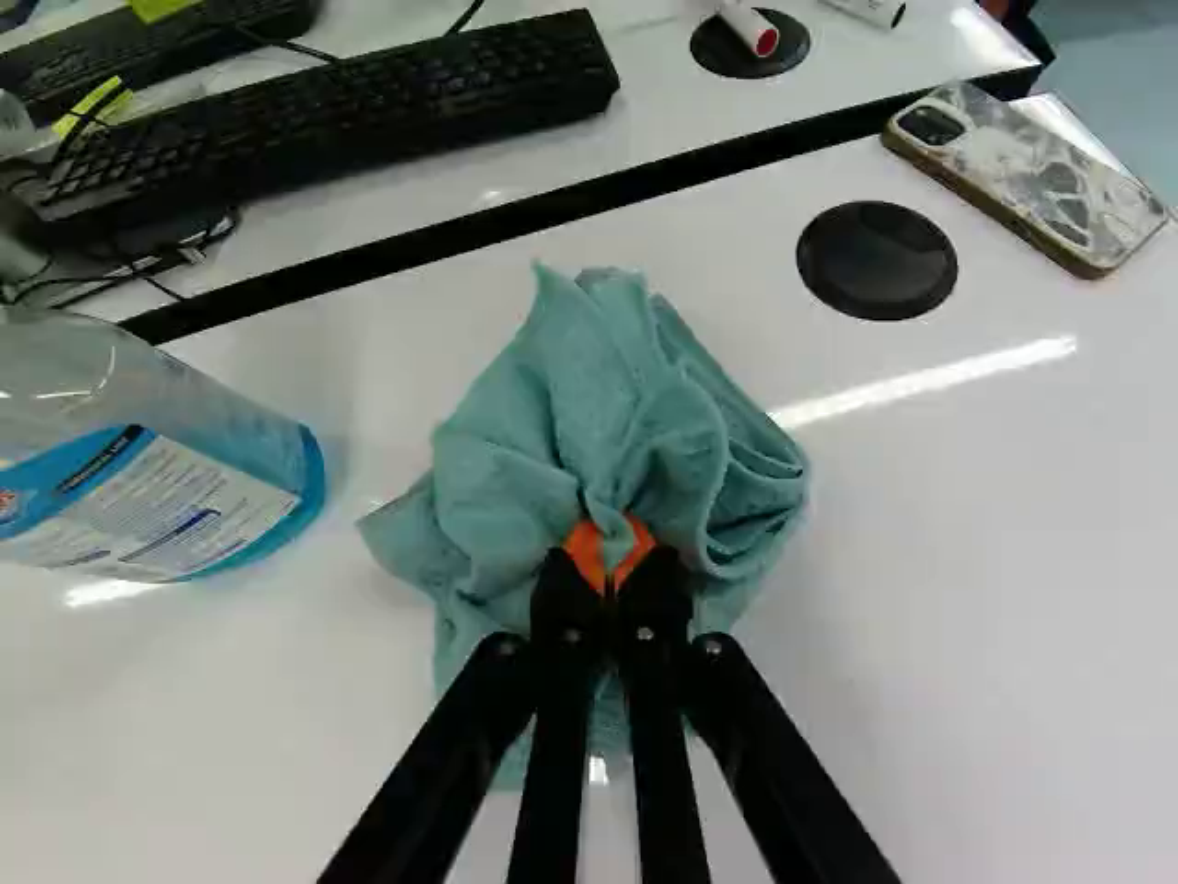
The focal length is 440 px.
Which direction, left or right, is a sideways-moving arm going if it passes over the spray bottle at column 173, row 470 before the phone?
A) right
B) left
A

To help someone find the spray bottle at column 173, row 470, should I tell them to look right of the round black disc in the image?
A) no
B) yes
A

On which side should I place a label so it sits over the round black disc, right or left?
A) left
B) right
B

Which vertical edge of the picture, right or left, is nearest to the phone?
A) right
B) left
A

